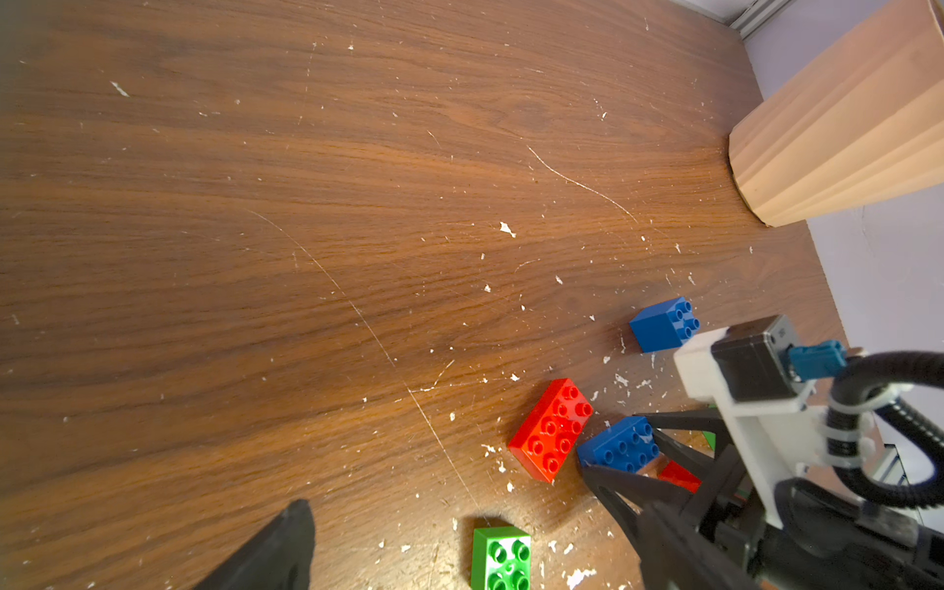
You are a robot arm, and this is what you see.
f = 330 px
For the fingertips to meet the green brick at (499,544), what sideways, vertical and forward/back shift is required? (in cm)
Answer:
1.6 cm right, 11.8 cm down, 5.6 cm forward
How far left or right of the fingertips is the blue cube at (663,326)? (in cm)
Answer:
16.6 cm right
How far should the end effector advance along its axis to be level with the blue cube at (663,326)? (in cm)
Answer:
18.8 cm
